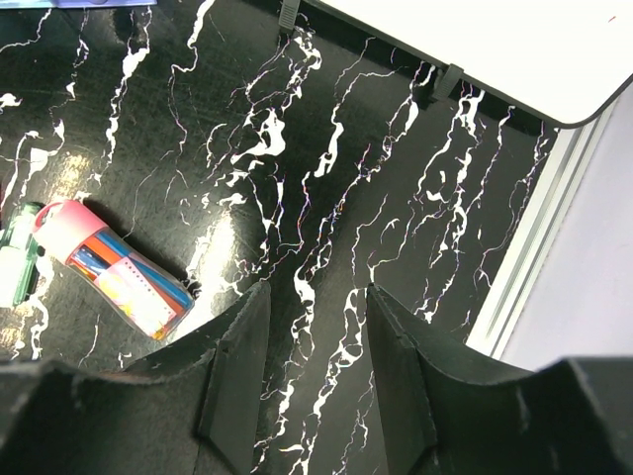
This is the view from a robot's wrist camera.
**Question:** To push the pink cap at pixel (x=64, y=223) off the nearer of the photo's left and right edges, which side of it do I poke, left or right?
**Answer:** Right

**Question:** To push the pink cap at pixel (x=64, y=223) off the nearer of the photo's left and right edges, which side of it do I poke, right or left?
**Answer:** Right

